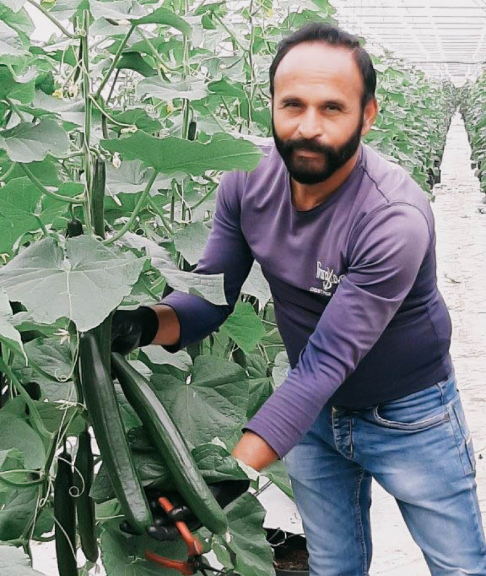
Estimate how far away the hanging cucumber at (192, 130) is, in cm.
180.7
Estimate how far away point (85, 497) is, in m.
1.294
